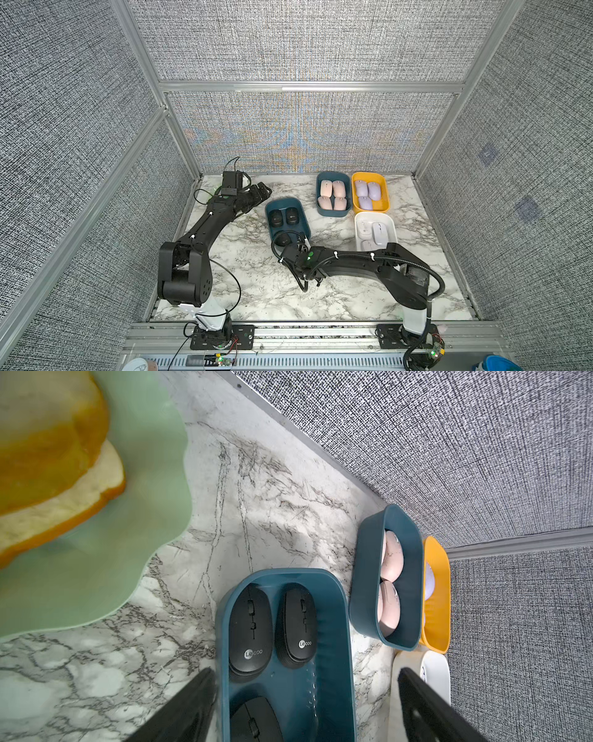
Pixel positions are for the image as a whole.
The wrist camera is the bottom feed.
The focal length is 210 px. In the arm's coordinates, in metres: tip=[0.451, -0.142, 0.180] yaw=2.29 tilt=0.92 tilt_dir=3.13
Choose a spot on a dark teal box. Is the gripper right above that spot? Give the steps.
Dark teal box: pixel (334, 660)
Spot straight below the gripper: (224, 643)
Offset right in the image ≈ 0.155 m
Offset up in the image ≈ -0.043 m
Image right, in the arm's axes = (cos(yaw), sin(yaw)) = (cos(2.29), sin(2.29)) = (-0.659, 0.752)
Image up, in the arm's axes = (-sin(yaw), cos(yaw)) = (-0.752, -0.659)
Move = offset right × image right + offset up × image up = 0.155 × (-0.659, 0.752) + (-0.043) × (-0.752, -0.659) = (-0.070, 0.145) m
Target = tip + move = (0.451, -0.142) + (-0.070, 0.145) = (0.381, 0.003) m
Length of the move = √((-0.070)² + 0.145²) = 0.161 m
Lined up (within 0.02 m)? 0.161 ≥ 0.02, so no
